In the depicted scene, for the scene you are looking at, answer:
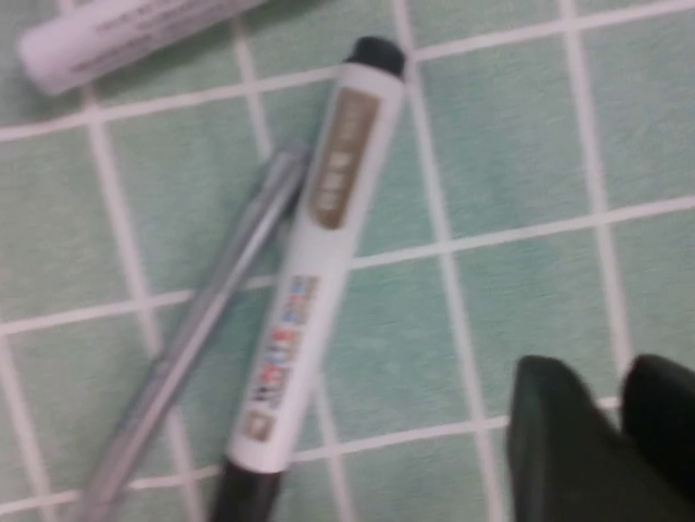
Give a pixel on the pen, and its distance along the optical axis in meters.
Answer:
[307,327], 0.145 meters

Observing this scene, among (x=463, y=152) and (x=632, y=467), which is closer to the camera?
(x=632, y=467)

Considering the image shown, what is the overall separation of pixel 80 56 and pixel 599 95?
11.2 cm

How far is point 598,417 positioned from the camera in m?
0.089

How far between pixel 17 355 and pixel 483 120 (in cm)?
12.2

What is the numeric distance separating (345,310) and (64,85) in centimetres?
7.9

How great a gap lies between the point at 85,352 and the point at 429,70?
4.12 inches

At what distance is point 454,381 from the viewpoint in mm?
155

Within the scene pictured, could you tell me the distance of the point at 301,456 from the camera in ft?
0.524

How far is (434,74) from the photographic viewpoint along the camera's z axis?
148mm

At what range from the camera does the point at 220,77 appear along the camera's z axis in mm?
151

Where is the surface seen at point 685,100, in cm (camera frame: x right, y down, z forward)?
(7.6, -3.7, 14.6)

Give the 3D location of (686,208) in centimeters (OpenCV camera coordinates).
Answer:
(7.7, -1.4, 14.9)

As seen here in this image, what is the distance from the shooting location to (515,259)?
0.152 m

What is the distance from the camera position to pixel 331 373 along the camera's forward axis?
0.157 meters

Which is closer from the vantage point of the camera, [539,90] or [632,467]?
[632,467]

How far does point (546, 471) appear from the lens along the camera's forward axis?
0.074 m
